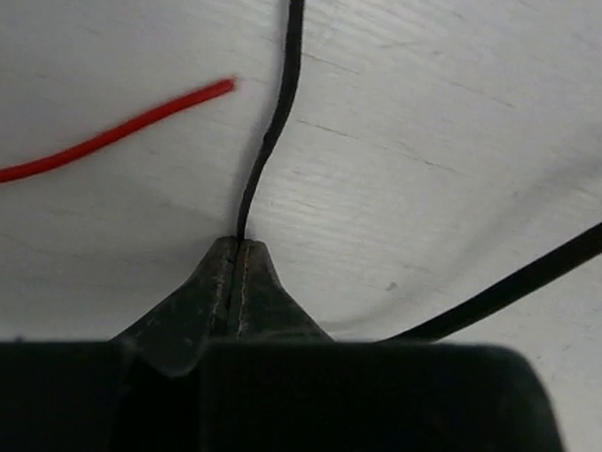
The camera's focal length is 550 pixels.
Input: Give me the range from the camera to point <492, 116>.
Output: 15.5 centimetres
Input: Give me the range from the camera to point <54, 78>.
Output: 12.0 centimetres
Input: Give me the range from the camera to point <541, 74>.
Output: 15.4 centimetres
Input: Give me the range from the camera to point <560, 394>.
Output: 21.6 centimetres
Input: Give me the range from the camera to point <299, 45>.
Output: 13.2 centimetres
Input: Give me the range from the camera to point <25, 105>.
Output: 12.0 centimetres
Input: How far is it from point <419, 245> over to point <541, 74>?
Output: 5.9 centimetres
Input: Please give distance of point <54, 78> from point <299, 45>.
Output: 5.8 centimetres
